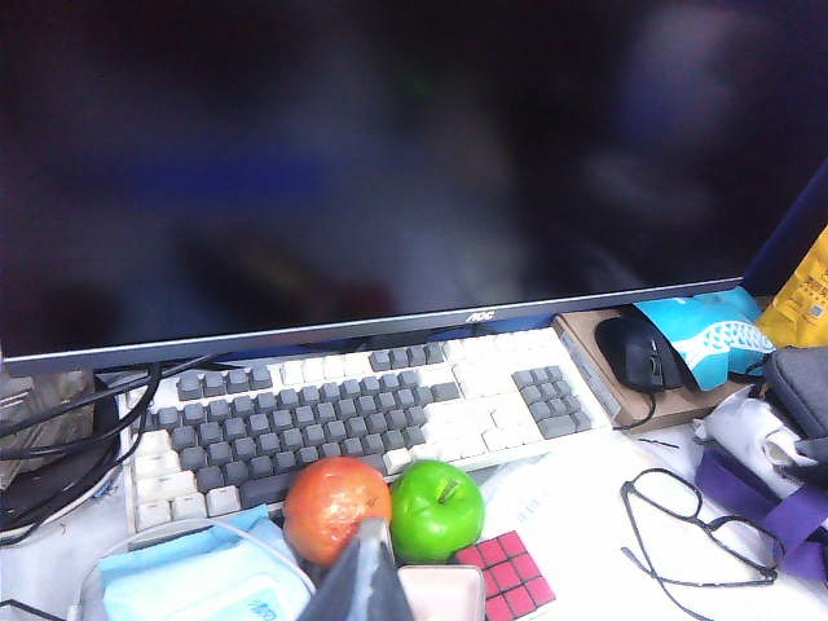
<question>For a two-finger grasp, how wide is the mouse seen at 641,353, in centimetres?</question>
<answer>8</answer>
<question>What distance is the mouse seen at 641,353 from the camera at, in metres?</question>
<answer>0.66</answer>
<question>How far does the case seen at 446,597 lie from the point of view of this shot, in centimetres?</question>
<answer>38</answer>
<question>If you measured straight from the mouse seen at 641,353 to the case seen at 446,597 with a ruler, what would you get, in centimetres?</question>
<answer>39</answer>
